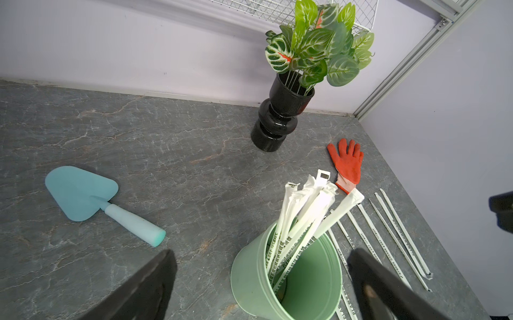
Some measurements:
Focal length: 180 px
> If the teal trowel at pixel column 82, row 191 were slid straight toward the mint-green cup at pixel column 310, row 300, would it move right or left across the image?
(1) left (2) right
(2)
> Taking image rows numbered from the bottom, is the row of the teal trowel at pixel column 82, row 191 minus the row of the mint-green cup at pixel column 310, row 300 negative or positive?
(1) positive (2) negative
(1)
> To approach the teal trowel at pixel column 82, row 191 from the side away from the mint-green cup at pixel column 310, row 300, do I come in from the right or left, in the camera view?
(1) left (2) right
(1)
